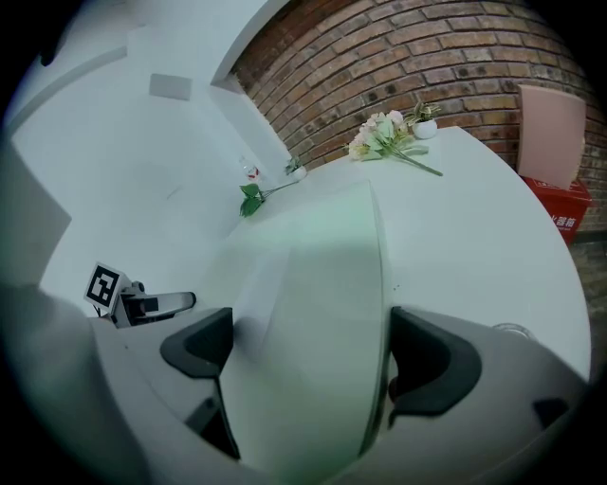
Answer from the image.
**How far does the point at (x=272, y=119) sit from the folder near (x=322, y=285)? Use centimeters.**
89.2 cm

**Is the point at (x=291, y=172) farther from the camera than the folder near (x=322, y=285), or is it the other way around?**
the point at (x=291, y=172)

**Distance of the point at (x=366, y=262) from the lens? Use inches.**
2.9 in

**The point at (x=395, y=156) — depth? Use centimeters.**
25.7 cm

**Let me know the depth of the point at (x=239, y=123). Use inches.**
21.6 in

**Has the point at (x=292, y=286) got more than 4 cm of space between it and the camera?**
yes

